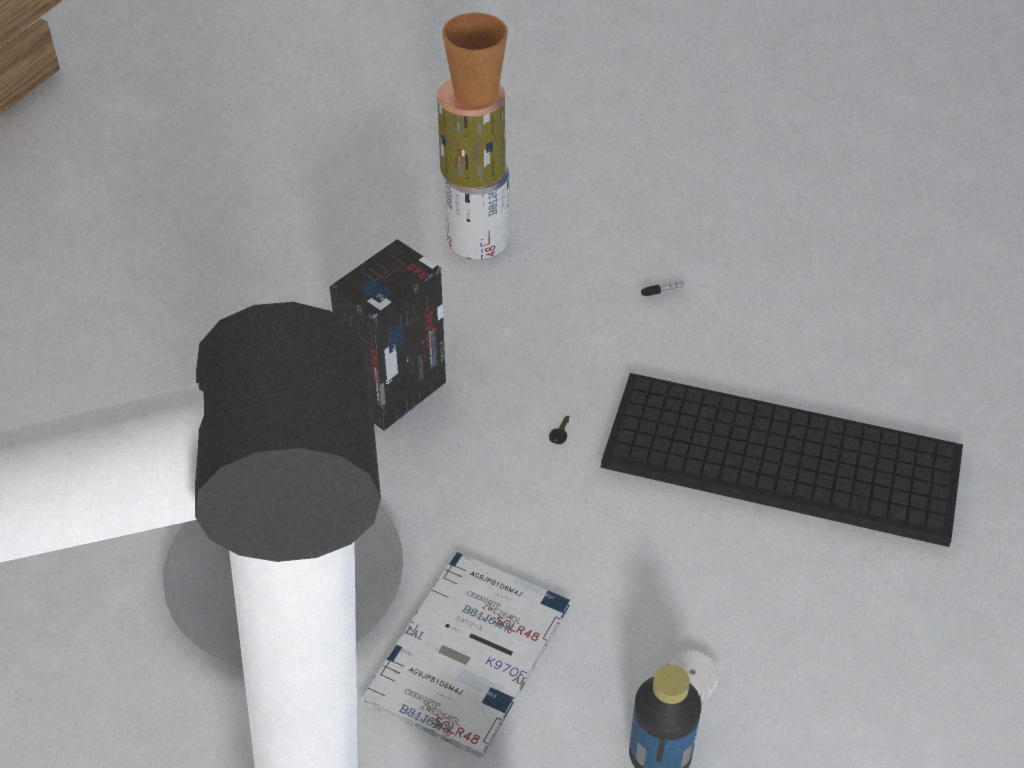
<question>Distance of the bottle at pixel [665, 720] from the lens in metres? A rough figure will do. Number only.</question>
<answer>1.3</answer>
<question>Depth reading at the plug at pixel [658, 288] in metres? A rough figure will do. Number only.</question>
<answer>1.7</answer>
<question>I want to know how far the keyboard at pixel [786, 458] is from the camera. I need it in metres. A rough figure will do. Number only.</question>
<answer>1.6</answer>
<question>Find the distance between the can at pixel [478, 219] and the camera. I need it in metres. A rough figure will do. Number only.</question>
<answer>1.7</answer>
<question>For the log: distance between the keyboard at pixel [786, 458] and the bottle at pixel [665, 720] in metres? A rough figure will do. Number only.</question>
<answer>0.4</answer>
